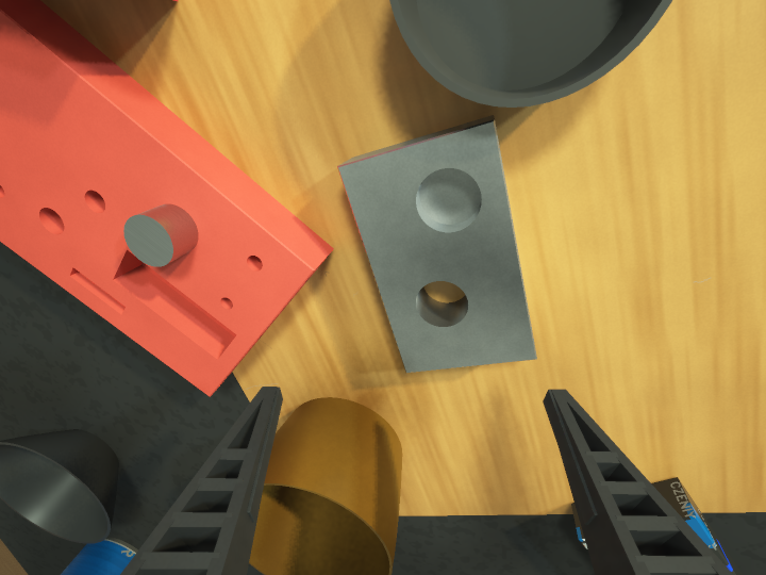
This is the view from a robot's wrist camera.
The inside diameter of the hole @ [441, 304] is 2.0 cm.
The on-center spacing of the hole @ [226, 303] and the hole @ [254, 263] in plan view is 2.6 cm.
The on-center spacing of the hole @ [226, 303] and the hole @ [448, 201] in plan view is 10.2 cm.
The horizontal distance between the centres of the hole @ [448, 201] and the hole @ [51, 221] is 16.8 cm.
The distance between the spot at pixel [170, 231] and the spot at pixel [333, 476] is 11.5 cm.
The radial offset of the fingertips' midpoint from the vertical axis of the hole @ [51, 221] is 16.7 cm.
